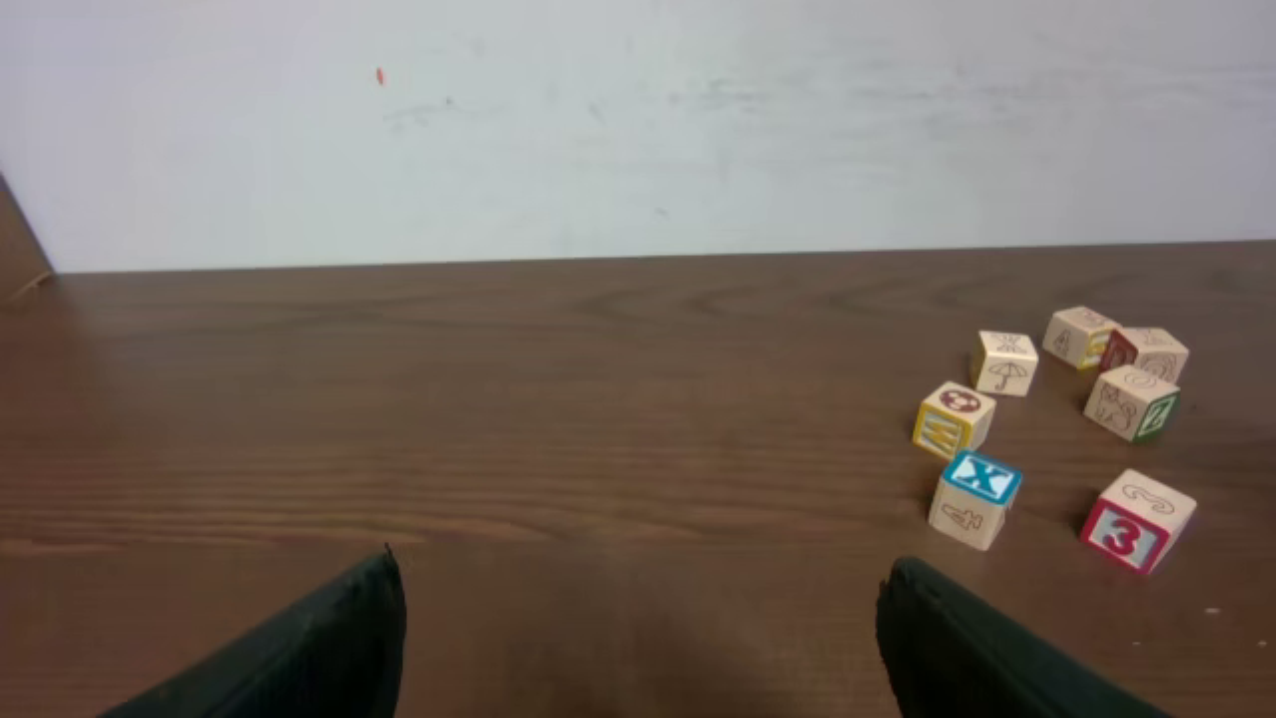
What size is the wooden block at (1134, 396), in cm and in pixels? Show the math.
Real size ≈ 3.7 cm
Opposite edges: (1117, 432), (1146, 373)
Apparent size = sqrt((1146 - 1117)^2 + (432 - 373)^2) = 66 px
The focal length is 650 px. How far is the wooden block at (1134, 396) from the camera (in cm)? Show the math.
Depth = focal length * real size / apparent size = 650 * 3.7 / 66 = 36.4 cm
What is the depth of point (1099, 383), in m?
0.374
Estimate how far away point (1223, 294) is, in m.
0.519
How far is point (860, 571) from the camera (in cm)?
29.7
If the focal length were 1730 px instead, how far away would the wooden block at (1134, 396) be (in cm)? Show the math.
Depth = focal length * real size / apparent size = 1730 * 3.7 / 66 = 97.0 cm
